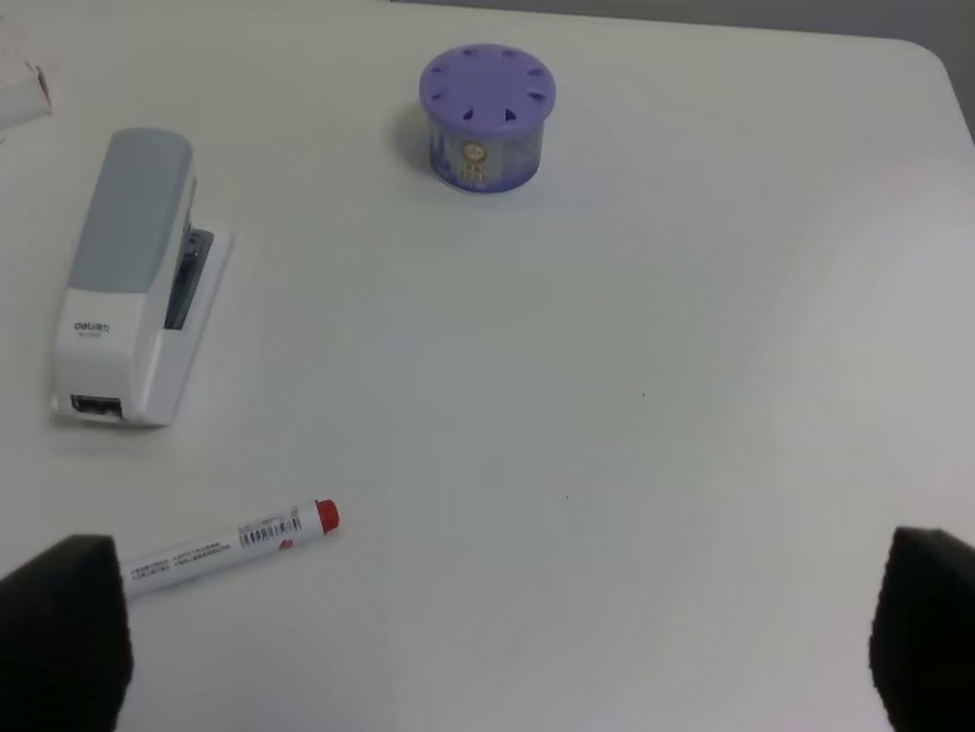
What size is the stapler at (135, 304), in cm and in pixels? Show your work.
True size: about 13.9 cm
Opposite edges: (98, 420), (187, 143)
Size in pixels = sqrt((187 - 98)^2 + (420 - 143)^2) = 291 px
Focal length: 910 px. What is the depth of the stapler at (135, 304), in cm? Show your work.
Distance = focal length * true size / size in pixels = 910 * 13.9 / 291 = 43.5 cm
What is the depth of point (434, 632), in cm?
38.5
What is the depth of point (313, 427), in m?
0.444
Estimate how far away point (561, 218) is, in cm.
53.7
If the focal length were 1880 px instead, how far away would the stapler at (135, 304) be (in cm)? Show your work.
Distance = focal length * true size / size in pixels = 1880 * 13.9 / 291 = 89.8 cm
